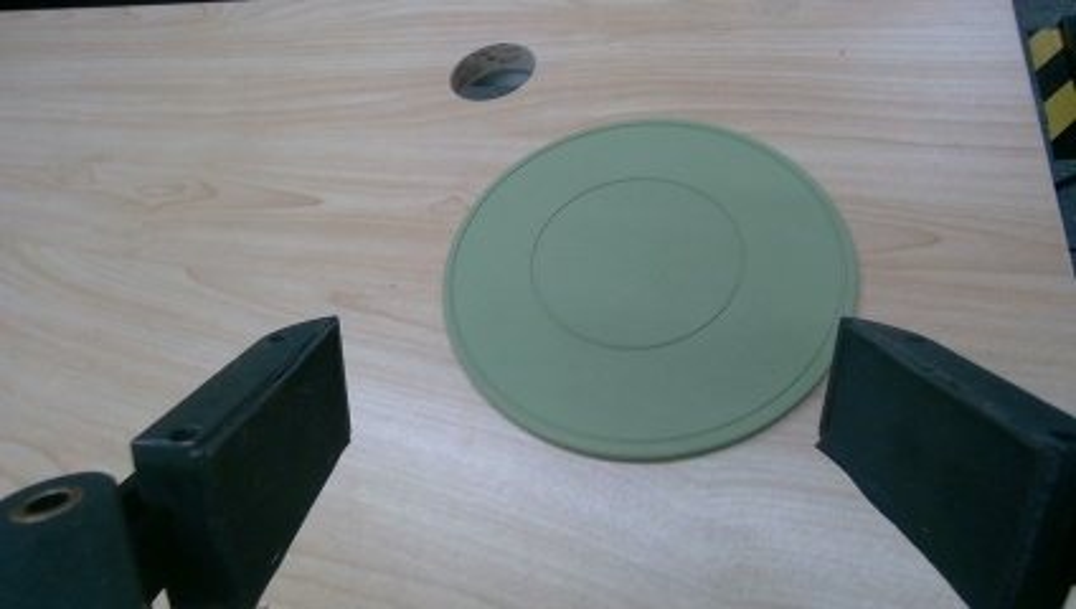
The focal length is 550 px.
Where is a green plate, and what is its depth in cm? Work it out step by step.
Location: (650, 270)
Edges: (445, 290), (856, 290)
Apparent size = 856 - 445 = 411 px
True size ≈ 15.6 cm
Depth = focal length × true size / apparent size = 550 × 15.6 / 411 = 20.9 cm
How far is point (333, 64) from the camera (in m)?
0.35
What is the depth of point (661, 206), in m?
0.23
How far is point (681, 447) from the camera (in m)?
0.18
